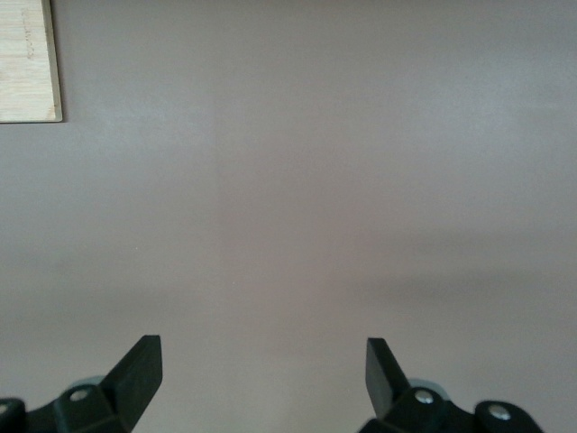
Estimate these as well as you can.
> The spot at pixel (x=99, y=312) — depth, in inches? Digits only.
22.9
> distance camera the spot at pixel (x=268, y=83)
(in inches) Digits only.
20.6
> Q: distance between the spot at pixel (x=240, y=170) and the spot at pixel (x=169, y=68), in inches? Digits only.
7.3
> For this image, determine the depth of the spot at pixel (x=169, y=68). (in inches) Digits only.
20.5
